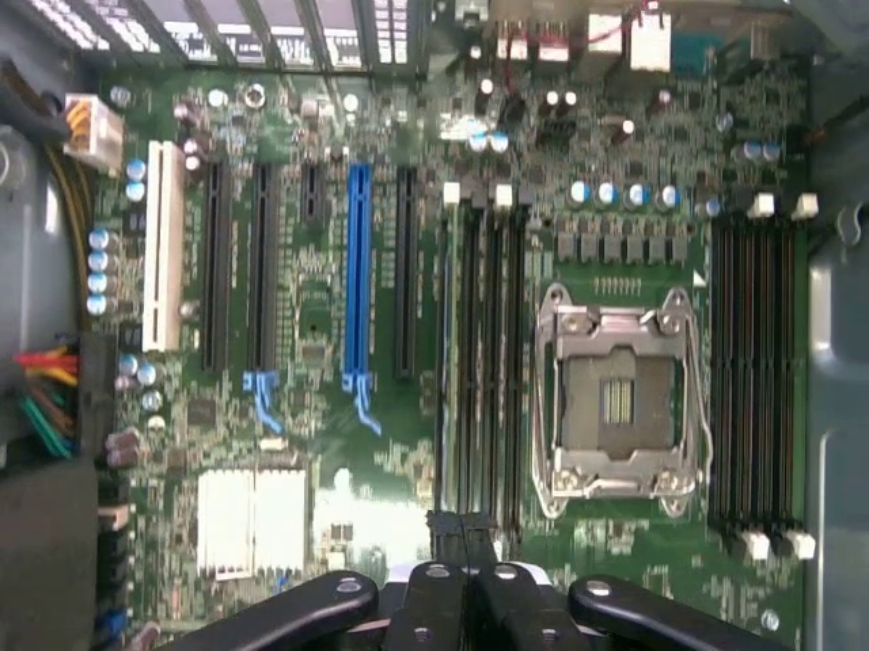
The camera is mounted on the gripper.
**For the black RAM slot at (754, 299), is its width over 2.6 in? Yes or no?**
No.

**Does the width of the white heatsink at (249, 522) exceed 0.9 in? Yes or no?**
Yes.

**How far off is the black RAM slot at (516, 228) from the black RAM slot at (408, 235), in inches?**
Around 2 in.

